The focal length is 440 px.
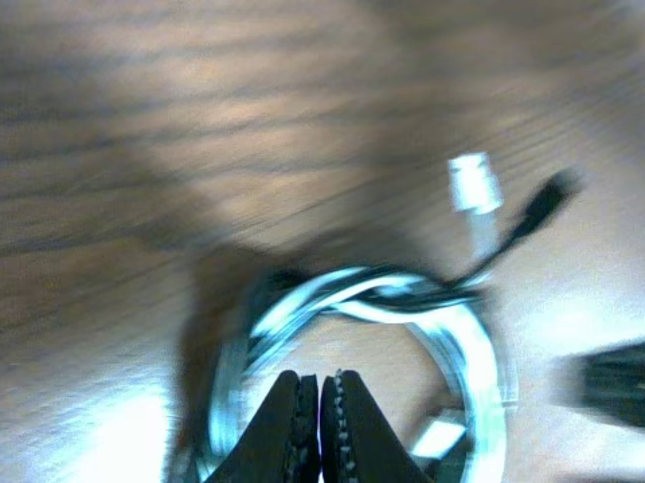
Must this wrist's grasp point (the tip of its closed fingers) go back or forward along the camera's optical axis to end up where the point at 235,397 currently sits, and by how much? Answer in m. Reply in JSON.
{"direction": "forward", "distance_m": 0.048}

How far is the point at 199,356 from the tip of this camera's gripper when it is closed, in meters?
0.061

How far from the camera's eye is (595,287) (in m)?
0.253

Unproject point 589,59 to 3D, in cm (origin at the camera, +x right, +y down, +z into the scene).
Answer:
(16.3, -11.2, 26.5)

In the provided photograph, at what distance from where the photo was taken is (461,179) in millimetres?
205

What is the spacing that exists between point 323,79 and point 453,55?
7.7 centimetres

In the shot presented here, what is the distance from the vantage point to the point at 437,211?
0.643 feet

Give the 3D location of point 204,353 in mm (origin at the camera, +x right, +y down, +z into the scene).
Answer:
(-38, 37, 142)

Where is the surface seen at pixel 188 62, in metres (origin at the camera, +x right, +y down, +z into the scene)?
(-0.045, -0.060, 0.146)

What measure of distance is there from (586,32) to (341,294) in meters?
0.239

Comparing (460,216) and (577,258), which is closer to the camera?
(460,216)

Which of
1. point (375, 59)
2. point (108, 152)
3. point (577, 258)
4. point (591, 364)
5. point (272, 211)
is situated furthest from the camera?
point (577, 258)

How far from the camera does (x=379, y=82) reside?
185 mm

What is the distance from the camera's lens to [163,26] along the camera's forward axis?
0.143m

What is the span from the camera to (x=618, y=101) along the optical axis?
27.9cm

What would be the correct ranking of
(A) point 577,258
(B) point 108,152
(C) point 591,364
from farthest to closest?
(A) point 577,258
(B) point 108,152
(C) point 591,364

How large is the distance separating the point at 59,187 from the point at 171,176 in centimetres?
3.2

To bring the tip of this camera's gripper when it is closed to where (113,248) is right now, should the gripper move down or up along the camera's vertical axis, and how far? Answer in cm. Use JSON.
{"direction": "up", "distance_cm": 3.2}

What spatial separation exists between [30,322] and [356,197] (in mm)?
117

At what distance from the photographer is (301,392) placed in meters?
0.087

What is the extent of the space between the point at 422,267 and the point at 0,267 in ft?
0.491

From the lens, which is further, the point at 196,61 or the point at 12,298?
the point at 196,61

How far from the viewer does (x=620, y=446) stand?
254 mm

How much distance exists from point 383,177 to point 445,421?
108 millimetres

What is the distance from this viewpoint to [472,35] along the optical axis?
0.706ft

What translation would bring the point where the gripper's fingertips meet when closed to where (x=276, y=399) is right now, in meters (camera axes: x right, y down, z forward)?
(-0.007, -0.006, -0.018)

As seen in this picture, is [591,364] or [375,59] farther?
[375,59]
